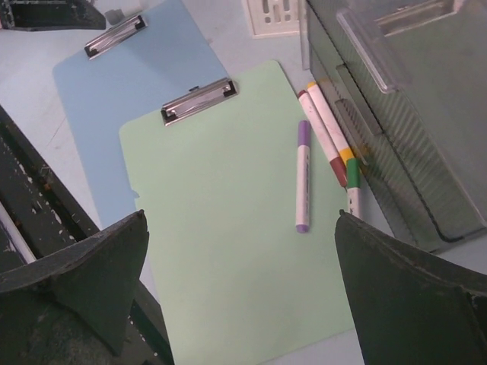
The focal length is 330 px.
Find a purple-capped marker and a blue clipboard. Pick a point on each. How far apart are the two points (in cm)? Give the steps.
Purple-capped marker: at (304, 125), depth: about 36.2 cm
Blue clipboard: at (116, 87), depth: about 45.0 cm
Offset across the image: about 25.2 cm
Depth offset = 45.0 - 36.2 = 8.8 cm
Distance = sqrt(offset across the image^2 + depth offset^2) = sqrt(25.2^2 + 8.8^2) = 26.7 cm
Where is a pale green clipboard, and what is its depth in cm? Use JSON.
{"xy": [249, 277], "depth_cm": 32.5}
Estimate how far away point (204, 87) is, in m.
0.41
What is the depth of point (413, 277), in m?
0.08
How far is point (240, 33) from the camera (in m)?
0.44
